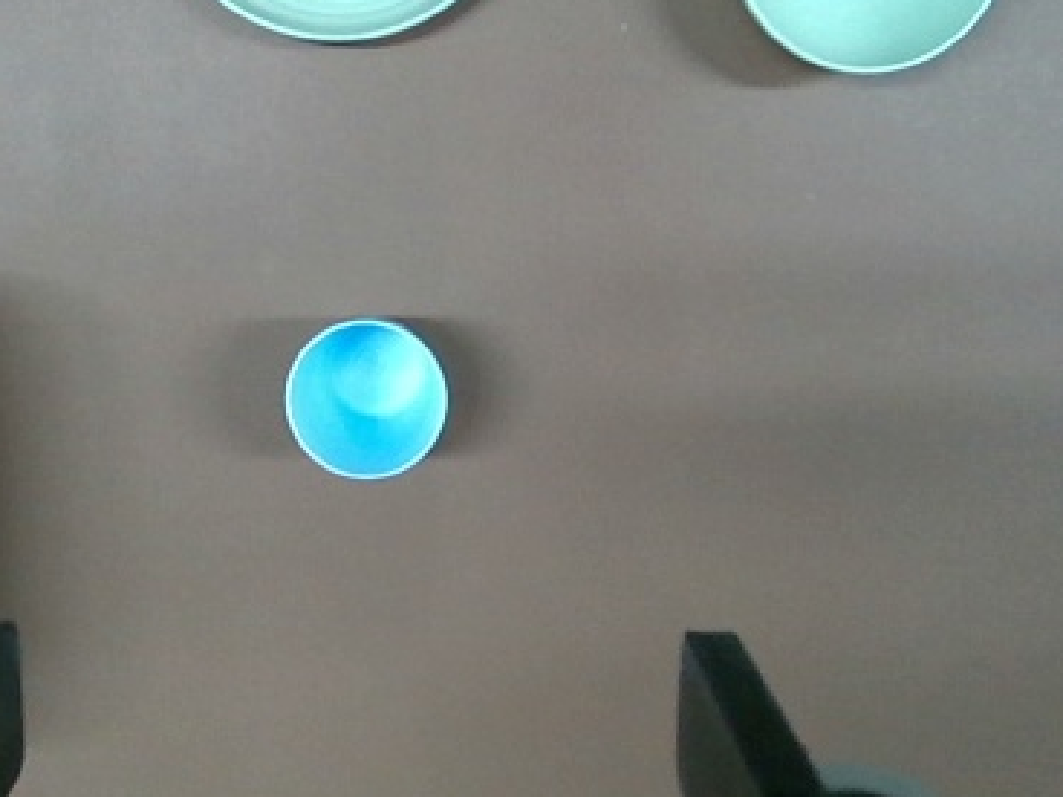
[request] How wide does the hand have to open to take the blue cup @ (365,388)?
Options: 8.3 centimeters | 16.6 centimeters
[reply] 8.3 centimeters
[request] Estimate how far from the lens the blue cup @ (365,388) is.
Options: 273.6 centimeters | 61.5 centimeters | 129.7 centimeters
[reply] 61.5 centimeters
